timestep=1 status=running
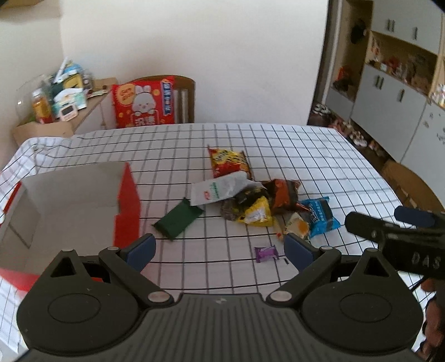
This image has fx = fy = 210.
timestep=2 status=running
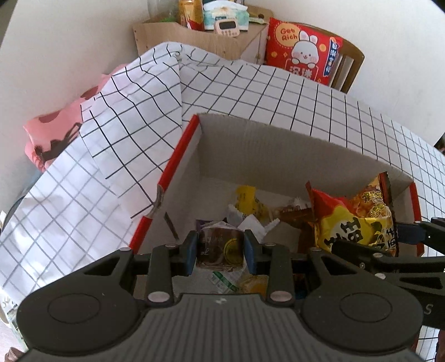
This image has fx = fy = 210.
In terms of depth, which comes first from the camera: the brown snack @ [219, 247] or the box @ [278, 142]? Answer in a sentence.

In the depth comparison of the brown snack @ [219, 247] and the box @ [278, 142], the closer one is the brown snack.

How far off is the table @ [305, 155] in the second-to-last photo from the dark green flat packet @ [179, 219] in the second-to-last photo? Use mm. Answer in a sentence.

In the real scene, the dark green flat packet @ [179, 219] in the second-to-last photo and the table @ [305, 155] in the second-to-last photo are separated by 393 millimetres, point to point.

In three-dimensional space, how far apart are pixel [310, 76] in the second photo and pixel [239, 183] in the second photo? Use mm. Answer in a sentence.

The Euclidean distance from pixel [310, 76] in the second photo to pixel [239, 183] in the second photo measures 821 millimetres.

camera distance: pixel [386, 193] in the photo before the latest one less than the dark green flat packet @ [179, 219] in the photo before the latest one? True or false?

False

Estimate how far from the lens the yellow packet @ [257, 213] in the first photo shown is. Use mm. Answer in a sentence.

In camera coordinates, the yellow packet @ [257, 213] in the first photo shown has a depth of 361 millimetres.

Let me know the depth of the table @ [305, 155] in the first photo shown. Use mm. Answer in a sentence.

Seen from the camera, the table @ [305, 155] in the first photo shown lies at a depth of 555 millimetres.

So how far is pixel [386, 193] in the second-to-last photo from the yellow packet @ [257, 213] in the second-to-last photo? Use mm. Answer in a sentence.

distance from pixel [386, 193] in the second-to-last photo to the yellow packet @ [257, 213] in the second-to-last photo is roughly 412 millimetres

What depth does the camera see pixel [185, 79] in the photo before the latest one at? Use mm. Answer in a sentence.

Pixel [185, 79] in the photo before the latest one is at a depth of 1031 millimetres.

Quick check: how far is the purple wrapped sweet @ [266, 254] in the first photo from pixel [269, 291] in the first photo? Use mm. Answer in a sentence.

The direct distance between the purple wrapped sweet @ [266, 254] in the first photo and pixel [269, 291] in the first photo works out to 66 millimetres.

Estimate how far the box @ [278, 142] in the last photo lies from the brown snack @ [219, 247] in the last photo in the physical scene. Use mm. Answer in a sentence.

Measured in 3D, the distance from the brown snack @ [219, 247] in the last photo to the box @ [278, 142] in the last photo is 133 millimetres.

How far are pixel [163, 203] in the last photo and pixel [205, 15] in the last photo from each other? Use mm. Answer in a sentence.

The distance of pixel [163, 203] in the last photo from pixel [205, 15] in the last photo is about 653 millimetres.

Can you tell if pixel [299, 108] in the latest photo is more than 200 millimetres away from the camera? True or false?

True

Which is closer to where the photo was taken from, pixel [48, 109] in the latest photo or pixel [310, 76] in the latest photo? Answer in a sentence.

When pixel [48, 109] in the latest photo and pixel [310, 76] in the latest photo are compared by distance to the camera, the closer is pixel [48, 109] in the latest photo.

